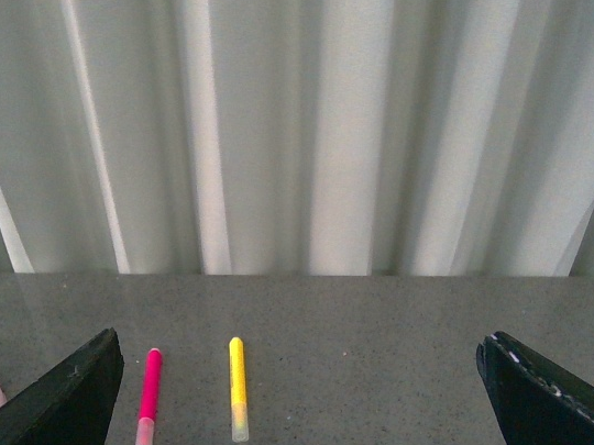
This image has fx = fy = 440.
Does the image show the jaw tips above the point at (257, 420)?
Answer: yes
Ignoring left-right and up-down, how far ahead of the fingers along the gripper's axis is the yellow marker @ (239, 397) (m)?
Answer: roughly 0.229 m
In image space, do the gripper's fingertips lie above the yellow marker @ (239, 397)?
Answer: yes
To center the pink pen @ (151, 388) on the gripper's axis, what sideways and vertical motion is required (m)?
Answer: left: 0.118 m, down: 0.282 m
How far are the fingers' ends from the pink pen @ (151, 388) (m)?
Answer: roughly 0.388 m
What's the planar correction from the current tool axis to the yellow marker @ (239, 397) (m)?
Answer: left: 0.028 m, down: 0.283 m
